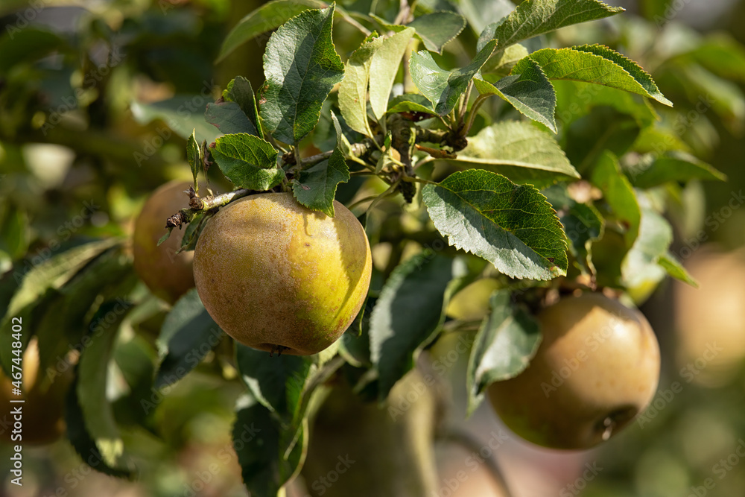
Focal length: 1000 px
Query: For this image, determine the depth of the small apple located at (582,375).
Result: 43.2 cm
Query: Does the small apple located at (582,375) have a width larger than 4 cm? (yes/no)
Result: Yes
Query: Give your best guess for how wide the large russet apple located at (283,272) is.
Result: 6.0 cm
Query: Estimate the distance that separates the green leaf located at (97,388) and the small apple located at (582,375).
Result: 22.4 cm
